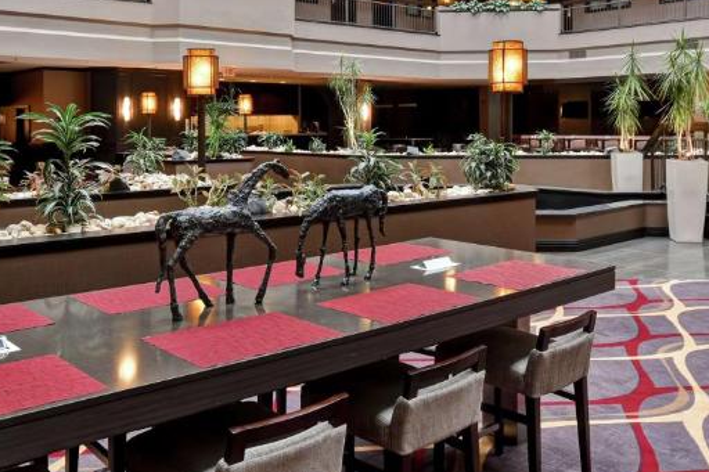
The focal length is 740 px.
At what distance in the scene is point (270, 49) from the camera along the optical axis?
15.5m

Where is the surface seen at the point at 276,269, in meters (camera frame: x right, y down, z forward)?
(-0.38, 0.15, 3.56)

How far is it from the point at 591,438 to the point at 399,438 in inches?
71.5

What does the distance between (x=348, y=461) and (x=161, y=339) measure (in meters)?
1.29

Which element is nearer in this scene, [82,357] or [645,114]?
[82,357]

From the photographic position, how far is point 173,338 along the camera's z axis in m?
2.35

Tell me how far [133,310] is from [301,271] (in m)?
0.80

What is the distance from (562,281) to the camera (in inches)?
128

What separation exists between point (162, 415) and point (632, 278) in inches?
264

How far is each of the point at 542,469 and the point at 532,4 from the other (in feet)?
59.3

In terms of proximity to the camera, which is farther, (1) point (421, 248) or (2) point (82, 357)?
(1) point (421, 248)

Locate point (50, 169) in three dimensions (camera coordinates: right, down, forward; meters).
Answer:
(-1.96, -0.43, 4.68)

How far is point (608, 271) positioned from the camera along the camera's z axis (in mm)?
3482

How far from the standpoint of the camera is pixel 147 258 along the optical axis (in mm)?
4616

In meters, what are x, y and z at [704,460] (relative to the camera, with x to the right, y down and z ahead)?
(1.65, 1.05, 3.67)

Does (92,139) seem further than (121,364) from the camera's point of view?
Yes

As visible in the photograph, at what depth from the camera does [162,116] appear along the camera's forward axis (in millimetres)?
15460

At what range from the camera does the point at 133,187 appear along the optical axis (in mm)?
7814

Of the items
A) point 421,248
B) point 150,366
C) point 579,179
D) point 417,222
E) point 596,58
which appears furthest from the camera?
point 596,58

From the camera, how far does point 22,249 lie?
13.3ft

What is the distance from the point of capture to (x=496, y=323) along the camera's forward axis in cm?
295

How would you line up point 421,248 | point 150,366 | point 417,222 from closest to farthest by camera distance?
1. point 150,366
2. point 421,248
3. point 417,222

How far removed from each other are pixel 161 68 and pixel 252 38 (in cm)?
201
